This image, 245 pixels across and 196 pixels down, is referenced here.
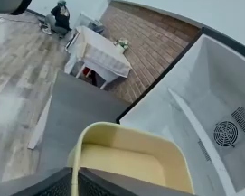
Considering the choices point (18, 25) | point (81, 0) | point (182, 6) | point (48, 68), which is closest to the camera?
point (182, 6)

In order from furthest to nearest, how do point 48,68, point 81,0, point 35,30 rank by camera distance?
point 81,0 > point 35,30 > point 48,68

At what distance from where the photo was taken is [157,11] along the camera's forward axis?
4.989 ft

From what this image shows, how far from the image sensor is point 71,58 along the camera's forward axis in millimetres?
1340

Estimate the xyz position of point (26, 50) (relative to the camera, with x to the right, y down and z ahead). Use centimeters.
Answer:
(-150.7, -81.5, 177.9)

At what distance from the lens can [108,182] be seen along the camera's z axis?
0.282 ft

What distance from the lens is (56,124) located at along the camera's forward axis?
1.310 ft

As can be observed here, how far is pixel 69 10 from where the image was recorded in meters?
3.302

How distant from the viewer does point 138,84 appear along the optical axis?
4.790ft

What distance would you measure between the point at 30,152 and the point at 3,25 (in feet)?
8.493

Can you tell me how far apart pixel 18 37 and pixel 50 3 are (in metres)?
1.968

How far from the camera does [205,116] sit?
0.517 metres

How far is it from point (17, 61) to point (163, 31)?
6.184ft

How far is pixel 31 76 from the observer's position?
1.475 m

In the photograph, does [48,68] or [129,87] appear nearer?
[129,87]

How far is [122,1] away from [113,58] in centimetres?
187.2

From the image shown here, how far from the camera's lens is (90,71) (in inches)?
93.14

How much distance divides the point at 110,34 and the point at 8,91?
211.6cm

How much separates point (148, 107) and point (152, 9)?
1.607 m

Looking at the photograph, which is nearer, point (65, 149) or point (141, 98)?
point (65, 149)

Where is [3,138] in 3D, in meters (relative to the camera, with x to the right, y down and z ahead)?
(-0.924, 0.335, 0.782)

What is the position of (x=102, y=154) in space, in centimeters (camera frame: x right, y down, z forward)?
(-2.1, 6.6, 15.1)

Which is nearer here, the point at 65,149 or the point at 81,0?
the point at 65,149
